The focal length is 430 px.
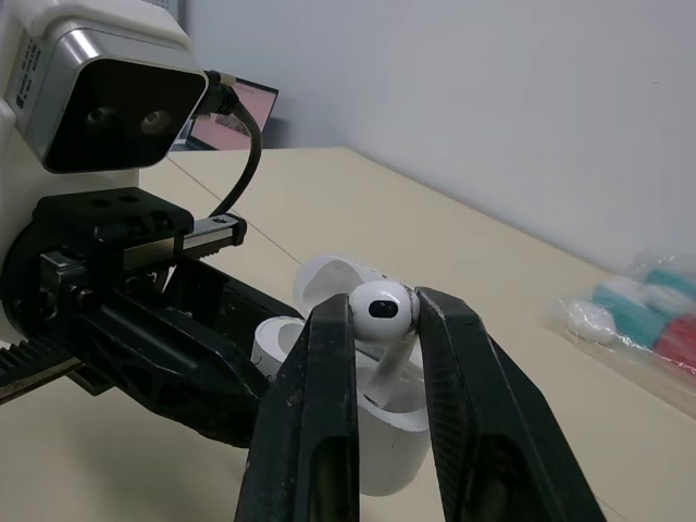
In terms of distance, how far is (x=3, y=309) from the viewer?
13.0 cm

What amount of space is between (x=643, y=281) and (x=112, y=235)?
591mm

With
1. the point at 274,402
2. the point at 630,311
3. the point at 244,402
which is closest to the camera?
the point at 274,402

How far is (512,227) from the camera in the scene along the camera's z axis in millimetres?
703

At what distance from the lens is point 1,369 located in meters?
0.11

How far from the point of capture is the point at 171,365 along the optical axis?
0.333 ft

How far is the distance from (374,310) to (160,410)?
0.196 ft

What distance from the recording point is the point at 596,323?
41.3 centimetres

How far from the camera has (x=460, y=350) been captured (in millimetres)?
70

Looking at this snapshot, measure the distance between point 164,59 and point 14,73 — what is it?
0.117 feet

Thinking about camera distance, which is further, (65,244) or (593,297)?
(593,297)

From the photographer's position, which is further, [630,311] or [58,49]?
[630,311]

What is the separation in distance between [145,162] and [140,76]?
0.118 ft

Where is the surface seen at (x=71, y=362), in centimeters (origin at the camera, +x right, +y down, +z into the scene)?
(-8.0, 2.8, 12.1)

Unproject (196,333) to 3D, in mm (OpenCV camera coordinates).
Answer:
(-39, 18, 108)

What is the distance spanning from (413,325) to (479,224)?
0.59 metres

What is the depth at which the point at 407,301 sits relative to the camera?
0.312ft

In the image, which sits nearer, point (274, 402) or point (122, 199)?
point (274, 402)

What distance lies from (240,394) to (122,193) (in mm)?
89

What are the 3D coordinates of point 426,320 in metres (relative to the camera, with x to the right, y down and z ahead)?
(0.016, 0.012, 0.089)

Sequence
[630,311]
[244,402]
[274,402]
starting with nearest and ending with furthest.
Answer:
[274,402], [244,402], [630,311]

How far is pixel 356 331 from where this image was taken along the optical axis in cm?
9.3

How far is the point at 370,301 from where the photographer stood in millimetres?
94
